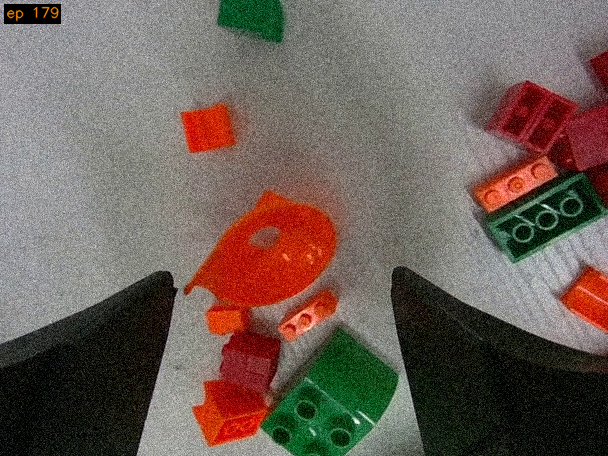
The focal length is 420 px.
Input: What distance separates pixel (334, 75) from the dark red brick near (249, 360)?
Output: The distance of pixel (334, 75) from the dark red brick near (249, 360) is about 11.2 cm.
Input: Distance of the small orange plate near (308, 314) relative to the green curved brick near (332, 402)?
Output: The distance from the green curved brick near (332, 402) to the small orange plate near (308, 314) is 3.3 cm.
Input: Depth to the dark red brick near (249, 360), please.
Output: The camera is separated from the dark red brick near (249, 360) by 16.6 cm.
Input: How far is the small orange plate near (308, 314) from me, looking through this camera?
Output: Relative to the camera, the small orange plate near (308, 314) sits at a depth of 16.3 cm.
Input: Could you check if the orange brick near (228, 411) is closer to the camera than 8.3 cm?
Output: No.
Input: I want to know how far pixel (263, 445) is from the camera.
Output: Measured from the camera, pixel (263, 445) is 19.2 cm away.
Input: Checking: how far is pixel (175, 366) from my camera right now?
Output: Seen from the camera, pixel (175, 366) lies at a depth of 19.3 cm.
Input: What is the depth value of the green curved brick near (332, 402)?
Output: Judging by eye, the green curved brick near (332, 402) is 15.7 cm from the camera.
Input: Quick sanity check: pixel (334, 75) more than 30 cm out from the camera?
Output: No.
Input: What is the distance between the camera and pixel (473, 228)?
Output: The image puts pixel (473, 228) at a depth of 15.1 cm.
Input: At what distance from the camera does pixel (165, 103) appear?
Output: Judging by eye, pixel (165, 103) is 16.6 cm from the camera.
